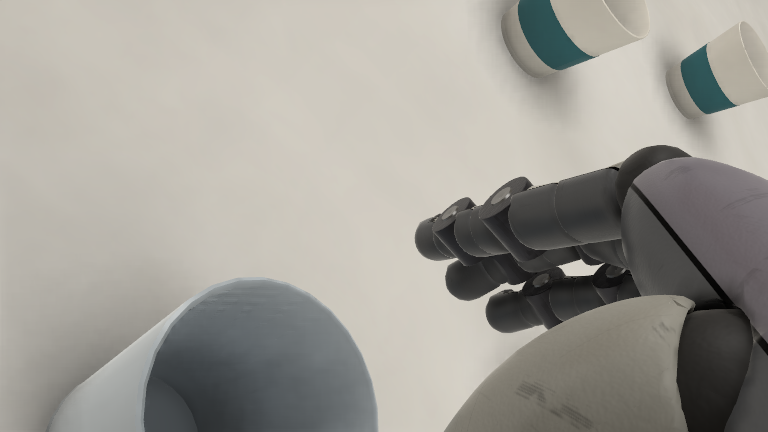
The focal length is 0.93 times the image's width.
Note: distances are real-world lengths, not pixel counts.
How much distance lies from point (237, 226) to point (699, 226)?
0.712 ft

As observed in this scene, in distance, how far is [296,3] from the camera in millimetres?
352

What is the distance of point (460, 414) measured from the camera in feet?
0.299

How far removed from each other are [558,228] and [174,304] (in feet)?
0.534

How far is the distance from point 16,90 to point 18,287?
0.225 ft

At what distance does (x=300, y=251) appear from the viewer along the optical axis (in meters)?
0.301

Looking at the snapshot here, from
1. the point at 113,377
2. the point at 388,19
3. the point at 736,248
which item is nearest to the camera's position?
the point at 736,248

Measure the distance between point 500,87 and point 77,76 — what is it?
0.274 metres

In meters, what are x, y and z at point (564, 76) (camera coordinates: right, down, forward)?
(0.133, -0.103, 0.526)

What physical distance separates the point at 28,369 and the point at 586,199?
17.5cm

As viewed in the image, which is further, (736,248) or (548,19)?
(548,19)

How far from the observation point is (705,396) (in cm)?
7.3

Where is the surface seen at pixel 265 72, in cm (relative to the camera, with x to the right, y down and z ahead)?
(-5.3, -6.5, 32.2)

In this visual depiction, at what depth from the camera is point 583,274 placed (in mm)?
450

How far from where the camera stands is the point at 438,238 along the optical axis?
17.4 centimetres

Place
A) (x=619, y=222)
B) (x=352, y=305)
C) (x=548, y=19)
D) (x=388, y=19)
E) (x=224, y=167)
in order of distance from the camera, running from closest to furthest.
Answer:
(x=619, y=222), (x=224, y=167), (x=352, y=305), (x=388, y=19), (x=548, y=19)

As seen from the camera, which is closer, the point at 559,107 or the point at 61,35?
the point at 61,35

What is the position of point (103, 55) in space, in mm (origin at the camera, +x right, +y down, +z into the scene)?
(-105, -60, 269)

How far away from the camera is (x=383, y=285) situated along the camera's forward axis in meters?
0.328

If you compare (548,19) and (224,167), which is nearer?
(224,167)

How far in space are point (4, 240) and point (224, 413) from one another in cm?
8.8

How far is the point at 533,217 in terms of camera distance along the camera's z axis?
0.459 feet

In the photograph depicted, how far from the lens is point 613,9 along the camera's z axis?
487 millimetres
